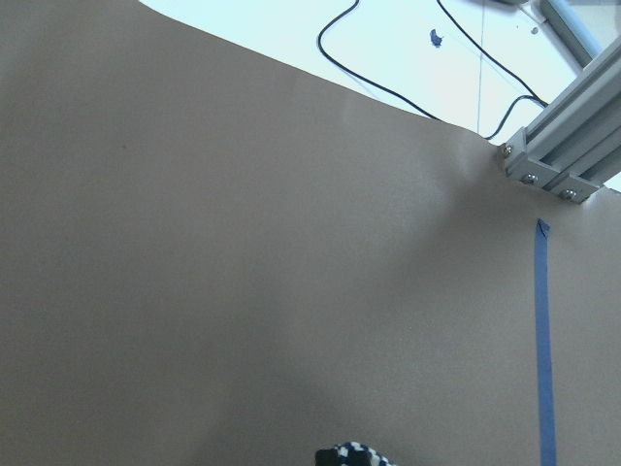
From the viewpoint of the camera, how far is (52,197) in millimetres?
235

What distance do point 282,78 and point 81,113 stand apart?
0.134 metres

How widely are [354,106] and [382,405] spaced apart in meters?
0.205

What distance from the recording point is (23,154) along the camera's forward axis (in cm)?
24.2

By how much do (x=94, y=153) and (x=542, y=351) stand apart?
0.288 metres

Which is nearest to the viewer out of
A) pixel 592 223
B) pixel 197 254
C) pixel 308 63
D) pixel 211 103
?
pixel 197 254

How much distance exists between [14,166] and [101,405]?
134mm

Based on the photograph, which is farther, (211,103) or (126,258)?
(211,103)

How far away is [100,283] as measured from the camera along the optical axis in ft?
0.727

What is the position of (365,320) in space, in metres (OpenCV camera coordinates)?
(0.030, 0.047, 0.251)

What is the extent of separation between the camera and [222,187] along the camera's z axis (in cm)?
26.6

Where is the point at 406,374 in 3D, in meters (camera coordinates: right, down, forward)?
(0.051, 0.075, 0.243)

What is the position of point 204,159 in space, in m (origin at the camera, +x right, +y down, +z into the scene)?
(-0.064, -0.046, 0.272)

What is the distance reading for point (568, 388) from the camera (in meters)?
0.266

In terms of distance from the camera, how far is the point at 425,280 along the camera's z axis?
27.5cm

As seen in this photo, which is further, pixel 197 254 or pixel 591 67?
pixel 591 67

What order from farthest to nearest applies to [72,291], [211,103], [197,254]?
[211,103]
[197,254]
[72,291]

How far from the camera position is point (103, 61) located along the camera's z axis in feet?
0.935

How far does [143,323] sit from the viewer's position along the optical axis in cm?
21.9

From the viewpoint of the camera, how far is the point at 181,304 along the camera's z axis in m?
0.228

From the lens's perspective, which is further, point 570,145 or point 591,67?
point 570,145

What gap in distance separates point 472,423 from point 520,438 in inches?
1.17

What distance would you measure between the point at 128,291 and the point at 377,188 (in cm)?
16.5
